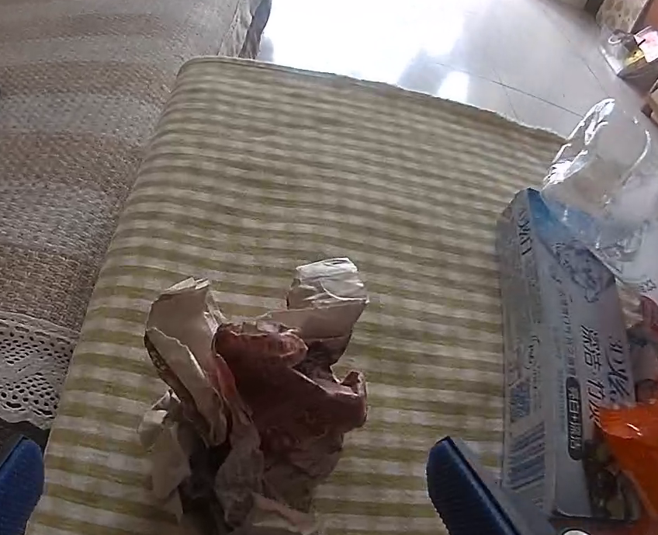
Question: how far is the striped cloth at (314, 160) from the crumpled paper wad at (256, 416) in real life
Answer: 6.2 inches.

Question: What's the spatial distance between the sofa at (4, 43) and pixel (511, 124)?
Answer: 19.0 inches.

Question: Taking 9 inches as the threshold, is the sofa at (4, 43) beyond it from the camera? Return a boolean.
Answer: True

